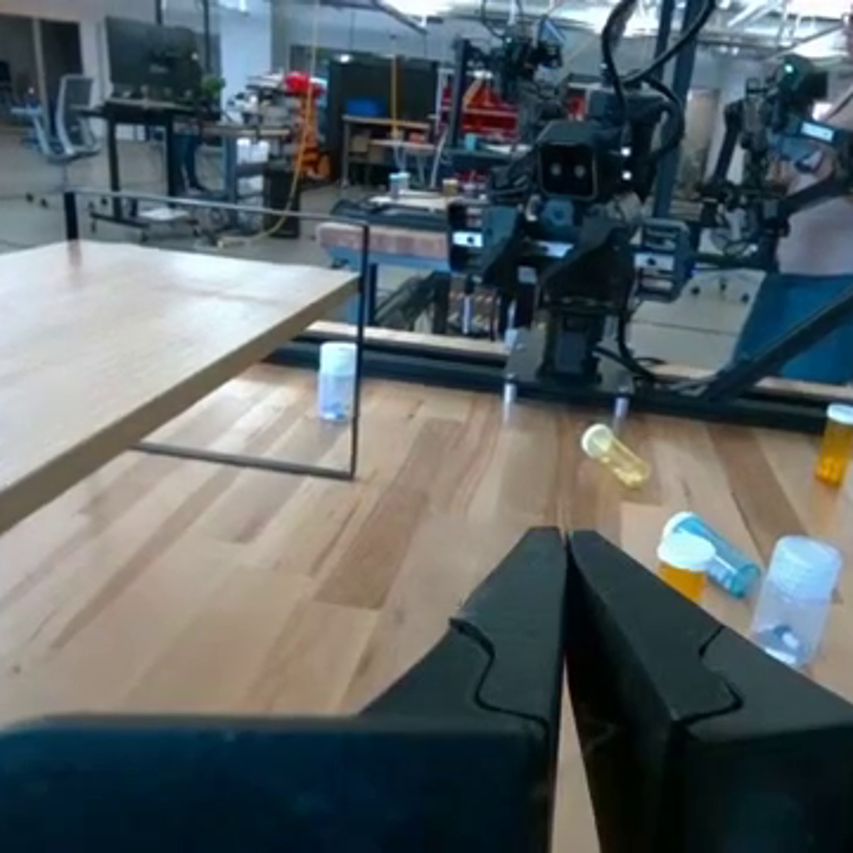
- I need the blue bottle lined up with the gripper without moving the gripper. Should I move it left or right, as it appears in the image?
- left
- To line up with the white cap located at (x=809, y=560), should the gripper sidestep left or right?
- right
